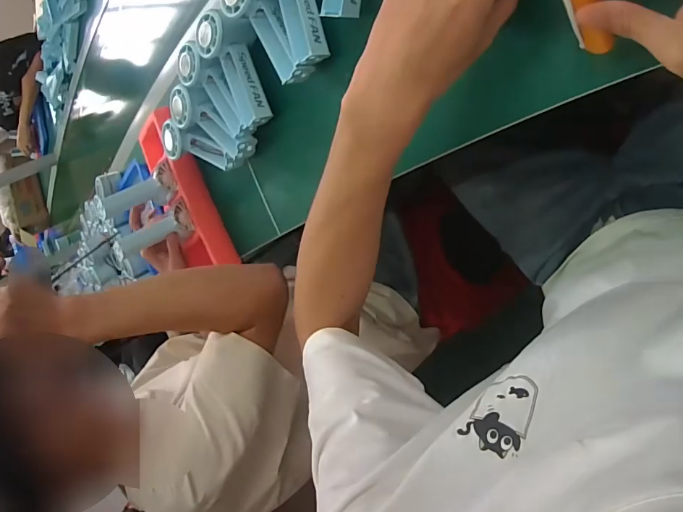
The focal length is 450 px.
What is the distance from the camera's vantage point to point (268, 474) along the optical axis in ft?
1.647

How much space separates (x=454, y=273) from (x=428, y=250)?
2.93 inches

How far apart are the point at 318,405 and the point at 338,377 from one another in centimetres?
2.8

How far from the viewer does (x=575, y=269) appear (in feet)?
1.535

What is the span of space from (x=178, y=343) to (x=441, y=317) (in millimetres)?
524

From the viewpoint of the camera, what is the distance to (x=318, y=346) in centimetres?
37.6

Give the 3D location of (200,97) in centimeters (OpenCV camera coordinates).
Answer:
(-19.4, -19.5, 53.2)

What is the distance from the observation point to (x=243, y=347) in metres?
0.478

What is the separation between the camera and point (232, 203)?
2.087ft

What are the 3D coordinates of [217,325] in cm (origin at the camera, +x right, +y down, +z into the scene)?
(-14.1, 7.5, 48.0)

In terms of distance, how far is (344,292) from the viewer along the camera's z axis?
369 mm

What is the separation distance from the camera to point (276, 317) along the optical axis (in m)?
0.530

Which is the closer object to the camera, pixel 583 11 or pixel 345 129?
pixel 583 11

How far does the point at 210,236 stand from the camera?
0.653m

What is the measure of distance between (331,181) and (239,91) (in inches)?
9.29

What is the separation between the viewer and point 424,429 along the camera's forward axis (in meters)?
0.314

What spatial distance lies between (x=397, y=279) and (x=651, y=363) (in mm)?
506

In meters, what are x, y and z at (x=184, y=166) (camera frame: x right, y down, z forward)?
(-0.248, -0.129, 0.647)

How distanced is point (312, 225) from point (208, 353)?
23.3cm
